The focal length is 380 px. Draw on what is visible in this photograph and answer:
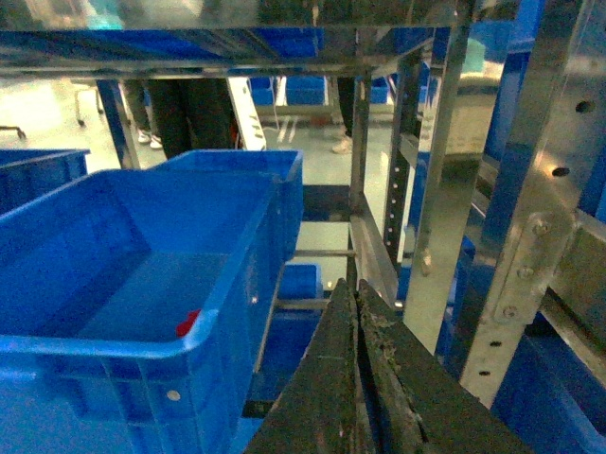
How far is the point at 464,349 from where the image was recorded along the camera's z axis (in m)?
0.431

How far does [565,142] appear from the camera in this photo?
0.944 ft

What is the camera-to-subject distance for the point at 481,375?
1.447 ft

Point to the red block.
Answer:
(187,323)

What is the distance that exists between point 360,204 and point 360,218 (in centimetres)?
7.2

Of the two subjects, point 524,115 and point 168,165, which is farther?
point 168,165

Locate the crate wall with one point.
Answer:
(123, 344)

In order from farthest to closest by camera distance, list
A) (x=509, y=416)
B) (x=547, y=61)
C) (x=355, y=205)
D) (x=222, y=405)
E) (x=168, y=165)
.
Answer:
(x=355, y=205)
(x=168, y=165)
(x=509, y=416)
(x=222, y=405)
(x=547, y=61)

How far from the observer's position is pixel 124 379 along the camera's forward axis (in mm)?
272

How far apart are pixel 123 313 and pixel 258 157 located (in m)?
0.625

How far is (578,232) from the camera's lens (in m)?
0.324

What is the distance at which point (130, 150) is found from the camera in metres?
1.081

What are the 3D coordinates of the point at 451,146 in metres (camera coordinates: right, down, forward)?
(0.100, -0.063, 0.268)

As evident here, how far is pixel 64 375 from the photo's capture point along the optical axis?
0.276 metres

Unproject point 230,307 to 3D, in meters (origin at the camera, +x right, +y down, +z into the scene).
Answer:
(-0.073, 0.069, 0.354)

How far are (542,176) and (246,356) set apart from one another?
343 mm

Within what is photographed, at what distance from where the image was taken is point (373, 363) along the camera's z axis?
0.243 ft

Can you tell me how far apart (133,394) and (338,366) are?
10.83 inches

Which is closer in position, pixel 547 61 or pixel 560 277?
pixel 547 61
